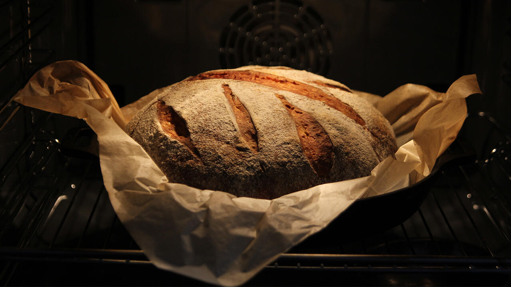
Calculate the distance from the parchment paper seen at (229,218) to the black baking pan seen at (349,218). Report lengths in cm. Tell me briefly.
About 10.3 cm apart.
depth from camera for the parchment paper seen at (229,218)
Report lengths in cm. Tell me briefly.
Close to 49.7 cm.
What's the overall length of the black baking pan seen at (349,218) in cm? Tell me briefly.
It measures roughly 32.1 cm.
